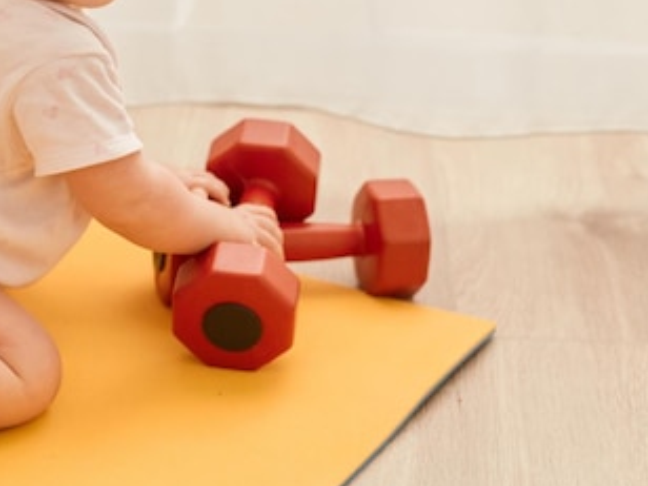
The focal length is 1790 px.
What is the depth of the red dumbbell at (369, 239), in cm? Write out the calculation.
Edge pixels: (283, 237), (430, 237)
Real span ≈ 11.3 cm
Span in the image = 430 - 283 = 147 px
Depth = focal length × real span / span in the image = 1790 × 11.3 / 147 = 137.6 cm
